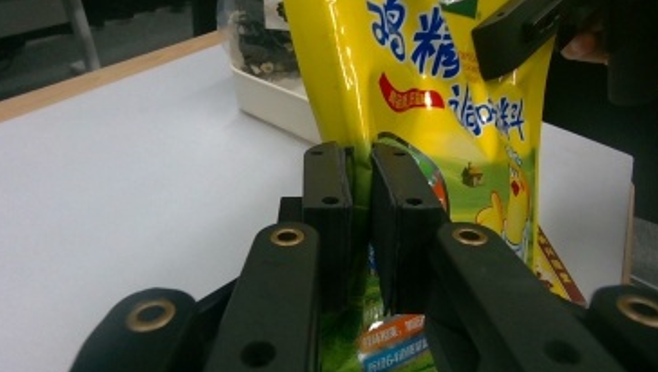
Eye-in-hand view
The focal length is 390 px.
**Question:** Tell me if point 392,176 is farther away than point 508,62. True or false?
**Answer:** false

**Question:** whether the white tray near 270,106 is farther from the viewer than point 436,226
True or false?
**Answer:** true

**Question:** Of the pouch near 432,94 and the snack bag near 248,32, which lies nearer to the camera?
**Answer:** pouch

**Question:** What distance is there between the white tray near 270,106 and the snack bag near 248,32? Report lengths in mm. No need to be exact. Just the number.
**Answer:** 67

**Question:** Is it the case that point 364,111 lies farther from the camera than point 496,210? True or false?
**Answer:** false

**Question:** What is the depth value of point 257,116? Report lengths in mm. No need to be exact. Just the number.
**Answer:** 396

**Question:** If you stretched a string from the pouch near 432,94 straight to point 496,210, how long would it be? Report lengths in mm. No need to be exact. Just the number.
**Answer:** 52

